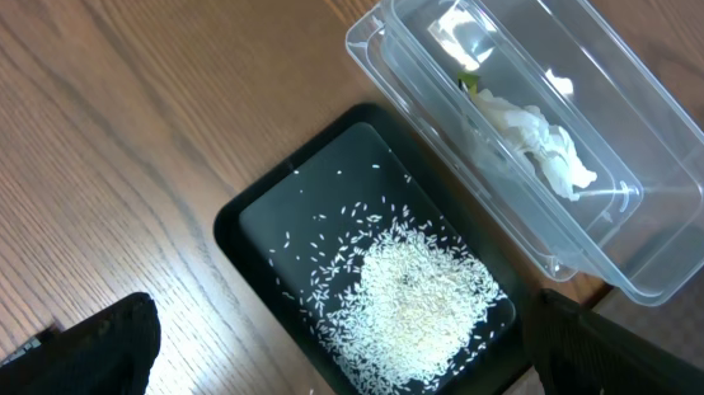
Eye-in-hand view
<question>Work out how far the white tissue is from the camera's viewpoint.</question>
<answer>359 mm</answer>
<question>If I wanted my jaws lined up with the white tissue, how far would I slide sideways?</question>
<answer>Right 173 mm</answer>
